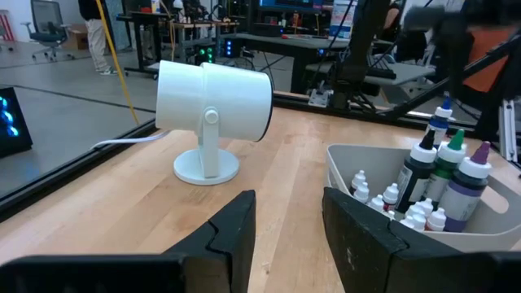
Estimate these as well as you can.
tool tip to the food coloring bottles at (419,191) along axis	20 cm.
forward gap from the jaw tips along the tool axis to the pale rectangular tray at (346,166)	25 cm.
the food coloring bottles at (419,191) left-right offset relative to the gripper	Right: 19 cm.
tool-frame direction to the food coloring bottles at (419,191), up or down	Down.
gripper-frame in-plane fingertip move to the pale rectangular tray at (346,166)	Right: 11 cm / down: 10 cm.
